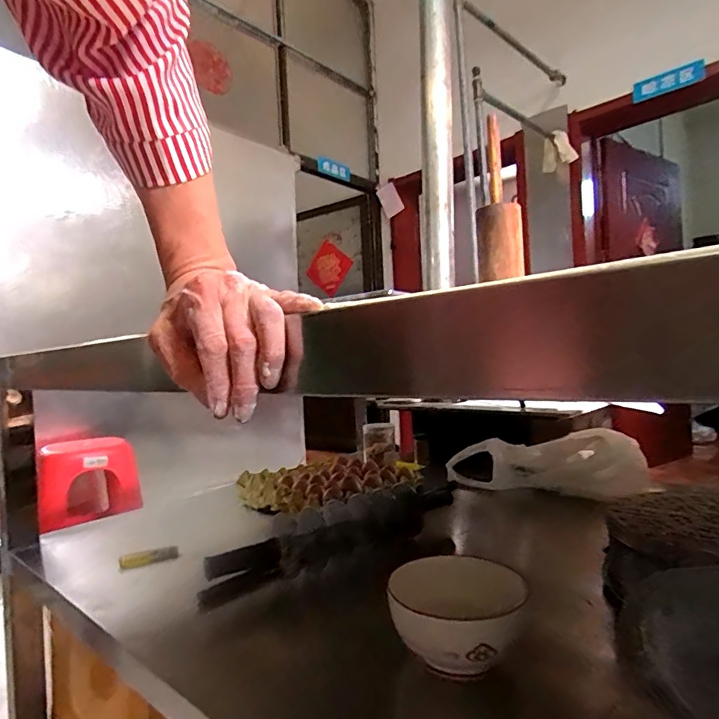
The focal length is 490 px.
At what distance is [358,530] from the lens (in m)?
0.815

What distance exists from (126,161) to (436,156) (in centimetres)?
142.6

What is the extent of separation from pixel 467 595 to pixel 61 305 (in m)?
2.388

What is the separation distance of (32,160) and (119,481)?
5.216ft

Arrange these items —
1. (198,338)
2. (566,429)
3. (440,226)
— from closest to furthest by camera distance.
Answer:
(198,338)
(566,429)
(440,226)

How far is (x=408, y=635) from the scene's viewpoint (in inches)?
18.00

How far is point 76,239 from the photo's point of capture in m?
2.359

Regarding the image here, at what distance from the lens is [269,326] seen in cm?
29.6

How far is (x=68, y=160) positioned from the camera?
239.2cm

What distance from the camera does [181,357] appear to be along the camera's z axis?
316 mm

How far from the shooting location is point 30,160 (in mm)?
2283

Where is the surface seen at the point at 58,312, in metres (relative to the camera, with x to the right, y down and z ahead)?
(-1.393, -0.218, 2.262)

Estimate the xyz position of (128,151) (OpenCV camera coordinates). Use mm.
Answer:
(-165, -148, 347)

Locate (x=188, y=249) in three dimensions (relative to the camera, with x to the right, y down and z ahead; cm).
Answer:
(-12.8, -8.2, 36.6)

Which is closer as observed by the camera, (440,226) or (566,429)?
(566,429)

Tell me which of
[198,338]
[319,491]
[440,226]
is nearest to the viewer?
[198,338]

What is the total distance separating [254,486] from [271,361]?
0.801 metres

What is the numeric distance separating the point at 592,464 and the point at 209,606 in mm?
784

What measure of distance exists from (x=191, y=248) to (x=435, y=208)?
1368mm

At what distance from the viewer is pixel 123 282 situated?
8.145 ft

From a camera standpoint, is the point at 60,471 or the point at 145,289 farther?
the point at 145,289

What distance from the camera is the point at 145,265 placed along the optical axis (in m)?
2.555

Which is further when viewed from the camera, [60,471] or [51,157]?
[51,157]
